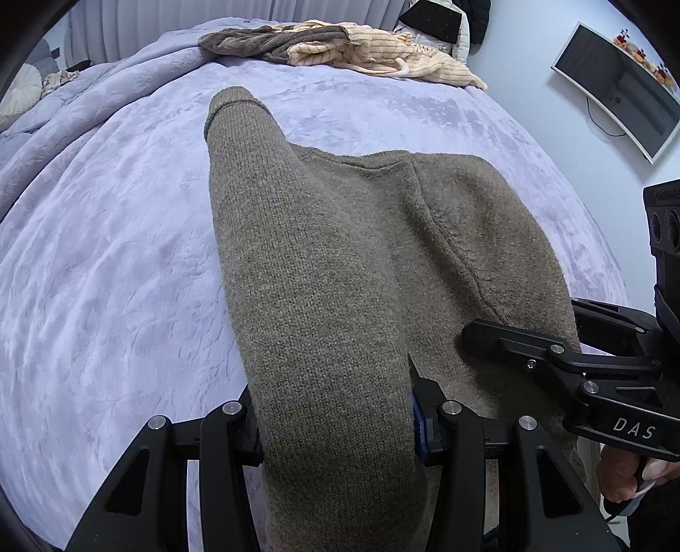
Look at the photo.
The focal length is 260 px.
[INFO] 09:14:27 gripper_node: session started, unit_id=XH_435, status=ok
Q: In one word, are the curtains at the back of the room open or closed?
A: Closed
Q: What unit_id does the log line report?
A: The unit_id is XH_435.
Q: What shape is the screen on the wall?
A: It is a flat rectangle.
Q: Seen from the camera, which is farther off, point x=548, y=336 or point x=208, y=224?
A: point x=208, y=224
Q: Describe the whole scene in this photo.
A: A knitted grey-brown garment is held up by black grippers above a bed with a pale lilac cover. More clothes lie in a pile at the far end of the bed, and a screen is mounted on the wall at the right. A person's hand is partly visible at the lower right.
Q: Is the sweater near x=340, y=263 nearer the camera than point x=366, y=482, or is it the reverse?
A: point x=366, y=482
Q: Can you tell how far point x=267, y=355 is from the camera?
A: 7 centimeters
